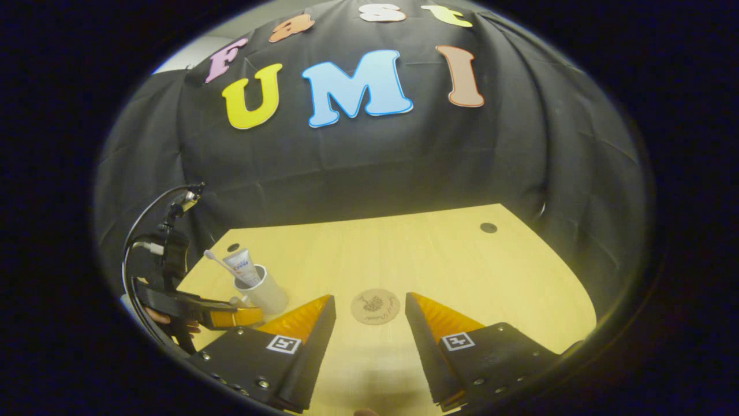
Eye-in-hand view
Along the viewing direction, how far away is pixel (302,318)?
[1] 6.1 centimeters
[2] 16.8 centimeters
[3] 10.1 centimeters
3
How much distance separates the camera from pixel (385,336)?
[1] 23.3 centimeters
[2] 212.8 centimeters
[3] 48.7 centimeters
[4] 101.8 centimeters
1
Work out how far pixel (494,200) is from pixel (302,318).
[1] 42.0 centimeters
[2] 73.3 centimeters
[3] 24.1 centimeters
[4] 13.8 centimeters
2
